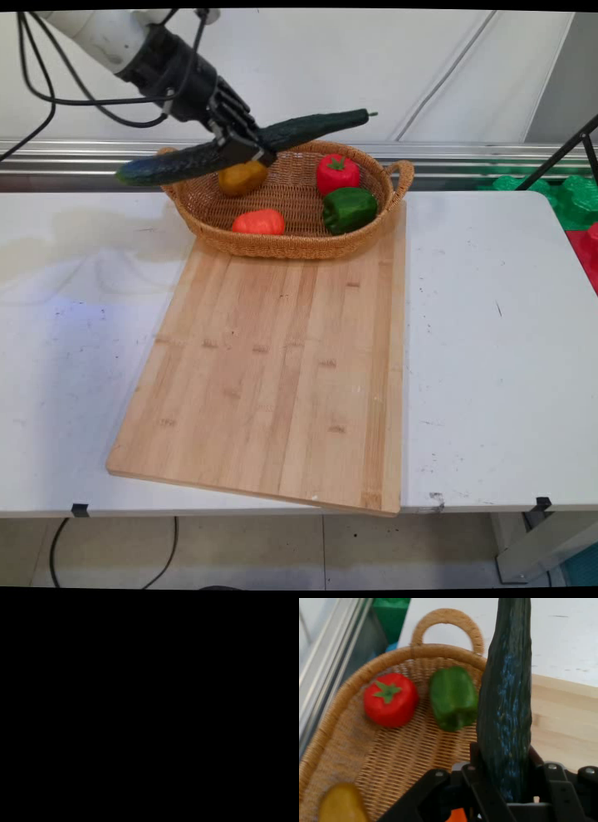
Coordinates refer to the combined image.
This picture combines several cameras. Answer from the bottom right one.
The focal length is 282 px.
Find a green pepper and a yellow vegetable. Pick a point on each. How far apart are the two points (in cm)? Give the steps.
Green pepper: pixel (453, 698), depth ≈ 36.9 cm
Yellow vegetable: pixel (342, 803), depth ≈ 33.6 cm
Difference in the image plane ≈ 18.1 cm
Depth difference = 36.9 - 33.6 = 3.3 cm
Distance = √(difference in the image plane² + depth difference²) = √(18.1² + 3.3²) = 18.4 cm
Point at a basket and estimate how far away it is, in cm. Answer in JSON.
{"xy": [360, 752], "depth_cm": 41.4}
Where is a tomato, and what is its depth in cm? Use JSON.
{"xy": [390, 699], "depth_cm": 37.7}
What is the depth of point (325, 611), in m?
0.606
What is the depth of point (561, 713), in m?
0.430
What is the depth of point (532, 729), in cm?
42.3
